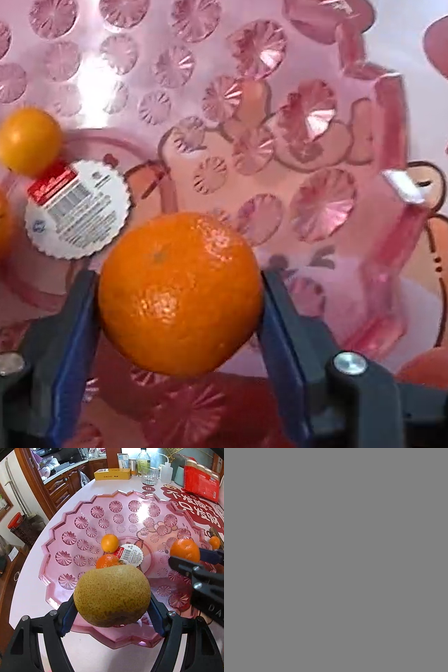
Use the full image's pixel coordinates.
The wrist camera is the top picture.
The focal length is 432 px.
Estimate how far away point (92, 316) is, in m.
0.102
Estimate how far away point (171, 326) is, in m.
0.095
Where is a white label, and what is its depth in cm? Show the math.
Location: (81, 209)
Edges: (28, 238), (125, 184)
Apparent size = sqrt((125 - 28)**2 + (238 - 184)**2) = 111 px
Real size ~ 5.5 cm
Depth = focal length * real size / apparent size = 432 * 5.5 / 111 = 21.4 cm
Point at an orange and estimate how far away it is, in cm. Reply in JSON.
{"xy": [181, 295], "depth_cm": 9.6}
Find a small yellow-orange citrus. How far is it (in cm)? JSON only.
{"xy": [28, 141], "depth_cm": 20.1}
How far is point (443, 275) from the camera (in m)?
0.167
